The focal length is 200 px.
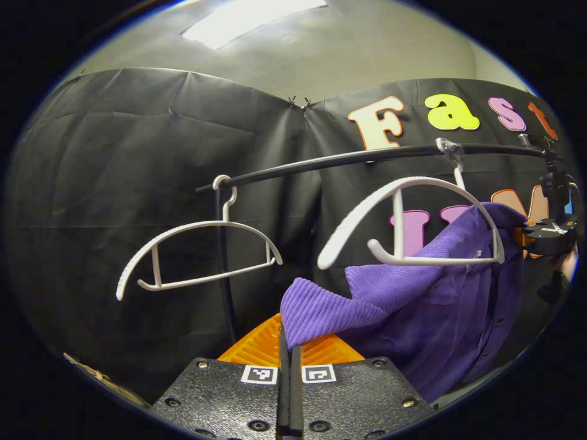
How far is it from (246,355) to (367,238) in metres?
0.68

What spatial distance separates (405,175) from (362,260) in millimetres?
383

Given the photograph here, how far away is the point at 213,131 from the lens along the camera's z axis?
0.53m

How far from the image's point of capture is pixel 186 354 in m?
0.38

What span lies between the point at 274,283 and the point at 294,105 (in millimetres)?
990

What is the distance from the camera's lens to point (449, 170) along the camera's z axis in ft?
1.55

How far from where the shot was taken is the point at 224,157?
1.816 feet

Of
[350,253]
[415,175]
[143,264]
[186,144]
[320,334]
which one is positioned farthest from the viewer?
[350,253]

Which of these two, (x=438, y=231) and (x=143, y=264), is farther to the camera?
(x=438, y=231)

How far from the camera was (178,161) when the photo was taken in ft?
1.46

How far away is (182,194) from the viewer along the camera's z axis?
446 mm

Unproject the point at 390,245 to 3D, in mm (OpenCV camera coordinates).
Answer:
(339, 100, 619)

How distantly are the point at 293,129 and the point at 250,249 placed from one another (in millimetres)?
656

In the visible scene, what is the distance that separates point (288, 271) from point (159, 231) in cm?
44.8

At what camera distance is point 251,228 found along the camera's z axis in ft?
1.15

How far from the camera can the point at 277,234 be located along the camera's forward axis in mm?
655

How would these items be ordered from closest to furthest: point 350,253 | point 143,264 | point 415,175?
point 143,264 → point 415,175 → point 350,253

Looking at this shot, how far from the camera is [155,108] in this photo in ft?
1.28

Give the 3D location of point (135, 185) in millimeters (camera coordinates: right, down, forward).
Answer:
(-384, -97, 353)

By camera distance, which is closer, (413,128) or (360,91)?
(413,128)

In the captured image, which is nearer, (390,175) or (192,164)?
(192,164)

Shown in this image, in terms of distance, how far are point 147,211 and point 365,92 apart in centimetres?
102.9

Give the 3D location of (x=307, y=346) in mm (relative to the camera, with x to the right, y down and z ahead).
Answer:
(8, 81, 88)
